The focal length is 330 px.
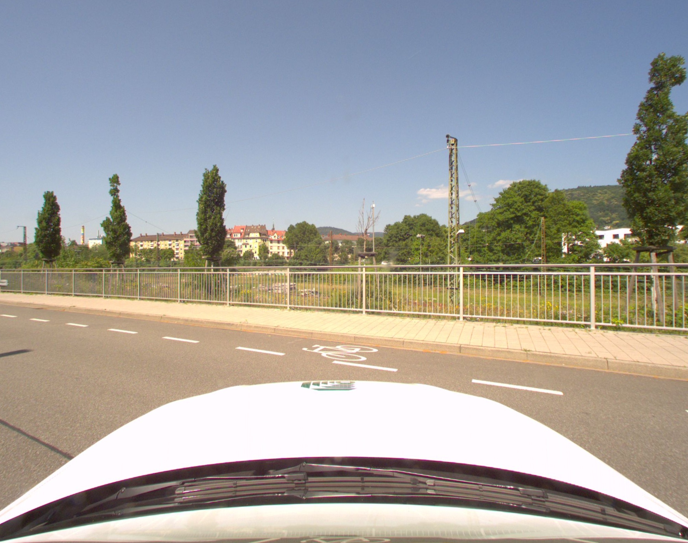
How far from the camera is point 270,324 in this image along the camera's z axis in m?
7.91

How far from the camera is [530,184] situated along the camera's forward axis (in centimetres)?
7975

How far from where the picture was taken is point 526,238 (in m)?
77.9

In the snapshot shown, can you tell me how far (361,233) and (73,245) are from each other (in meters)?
32.8

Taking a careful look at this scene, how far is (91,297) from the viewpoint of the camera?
14.4m

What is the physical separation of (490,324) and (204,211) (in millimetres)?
11550

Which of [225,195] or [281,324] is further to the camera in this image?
[225,195]

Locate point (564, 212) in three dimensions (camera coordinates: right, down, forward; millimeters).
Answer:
(46502, -12606, 73081)

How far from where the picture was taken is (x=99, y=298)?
46.8 feet

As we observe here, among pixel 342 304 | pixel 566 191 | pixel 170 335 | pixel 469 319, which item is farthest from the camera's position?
pixel 566 191

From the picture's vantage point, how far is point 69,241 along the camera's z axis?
29.9m

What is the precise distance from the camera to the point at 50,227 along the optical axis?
19.6 m

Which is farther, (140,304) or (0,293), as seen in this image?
(0,293)

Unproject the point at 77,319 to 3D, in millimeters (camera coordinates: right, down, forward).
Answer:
(-7848, 1406, 9348)

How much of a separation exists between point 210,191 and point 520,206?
78414 mm

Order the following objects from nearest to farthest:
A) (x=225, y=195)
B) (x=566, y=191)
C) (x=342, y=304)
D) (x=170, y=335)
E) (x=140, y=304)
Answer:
(x=170, y=335) → (x=342, y=304) → (x=140, y=304) → (x=225, y=195) → (x=566, y=191)

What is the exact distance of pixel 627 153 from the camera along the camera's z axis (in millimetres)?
8074

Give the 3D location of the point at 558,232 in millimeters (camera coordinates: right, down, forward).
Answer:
(44838, -8207, 72461)

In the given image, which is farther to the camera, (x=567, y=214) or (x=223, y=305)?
(x=567, y=214)

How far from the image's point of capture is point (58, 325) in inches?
333

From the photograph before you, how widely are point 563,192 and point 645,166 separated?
79.1 meters

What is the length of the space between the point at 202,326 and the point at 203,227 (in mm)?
6414

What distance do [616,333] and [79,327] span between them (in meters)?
12.0
